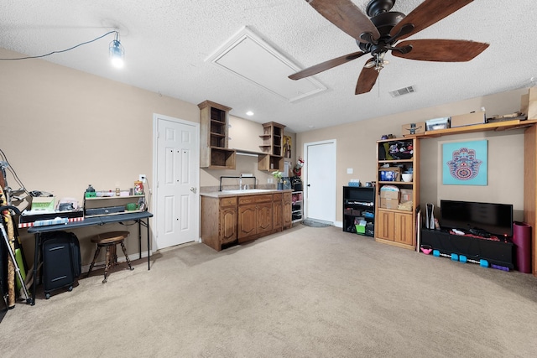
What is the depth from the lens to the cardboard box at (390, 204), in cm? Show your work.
Edge pixels: (379, 202), (398, 204)
Real span parallel to the image plane ≈ 35.4 cm
Span in pixels = sqrt((398 - 379)^2 + (204 - 202)^2) = 19 px
Focal length ≈ 190 px
Depth = focal length * real span / span in pixels = 190 * 35.4 / 19 = 354.0 cm
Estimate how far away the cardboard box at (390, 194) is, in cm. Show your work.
Edge pixels: (379, 193), (399, 194)
Real span parallel to the image plane ≈ 37.0 cm
Span in pixels = sqrt((399 - 379)^2 + (194 - 193)^2) = 20 px
Depth = focal length * real span / span in pixels = 190 * 37.0 / 20 = 351.5 cm
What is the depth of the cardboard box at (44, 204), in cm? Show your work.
Edge pixels: (31, 203), (55, 203)
Real span parallel to the image plane ≈ 26.3 cm
Span in pixels = 55 - 31 = 24 px
Depth = focal length * real span / span in pixels = 190 * 26.3 / 24 = 208.2 cm
